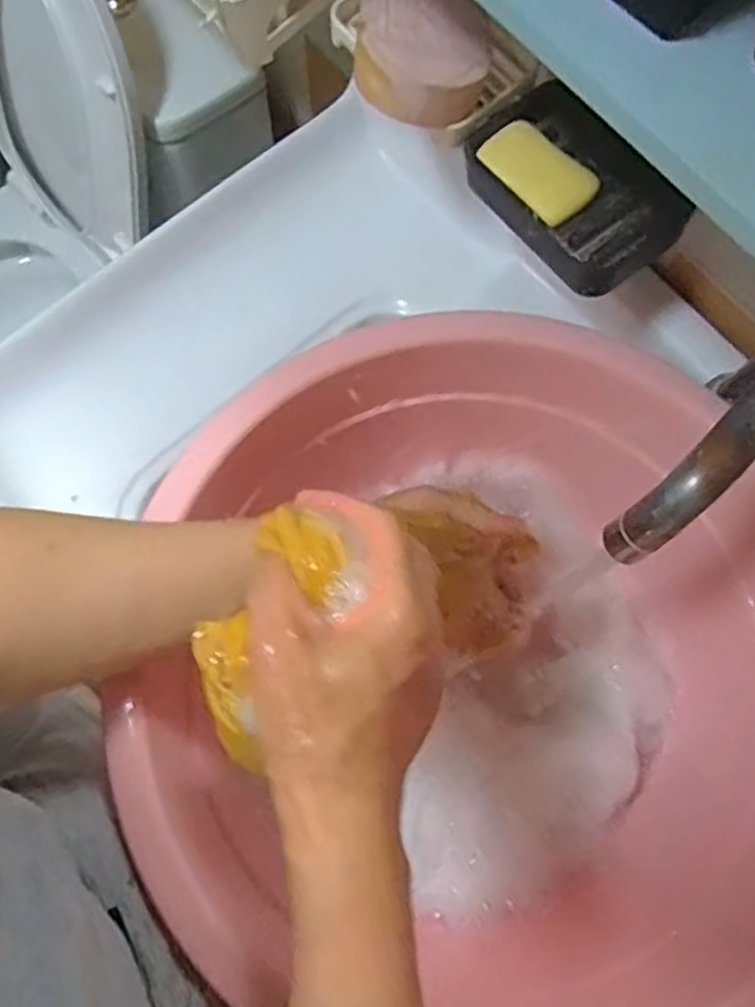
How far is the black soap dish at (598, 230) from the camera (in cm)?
48.3
